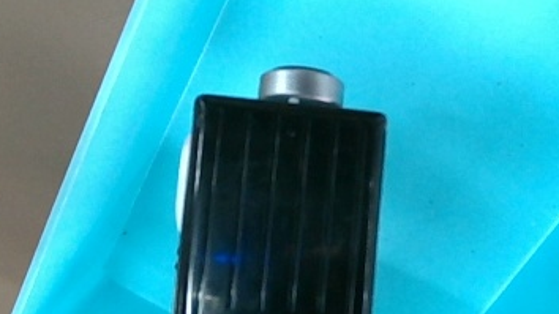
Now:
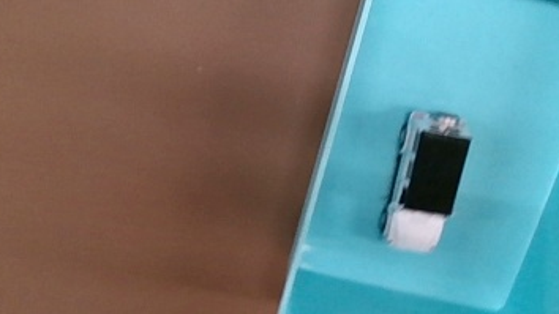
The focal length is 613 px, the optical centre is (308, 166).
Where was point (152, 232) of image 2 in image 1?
out of view
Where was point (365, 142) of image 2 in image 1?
hidden
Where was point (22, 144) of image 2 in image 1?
out of view
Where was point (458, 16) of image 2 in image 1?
out of view
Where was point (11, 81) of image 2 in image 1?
out of view
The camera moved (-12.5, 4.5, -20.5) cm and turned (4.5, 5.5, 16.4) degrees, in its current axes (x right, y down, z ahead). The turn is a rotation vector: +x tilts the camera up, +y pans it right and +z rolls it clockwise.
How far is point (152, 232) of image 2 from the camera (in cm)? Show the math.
Same point in image 1: out of view, so can't triangulate
Depth by eye ≈ 56.9 cm
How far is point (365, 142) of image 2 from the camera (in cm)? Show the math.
Same point in image 1: hidden, so can't triangulate
Depth by eye ≈ 55.0 cm
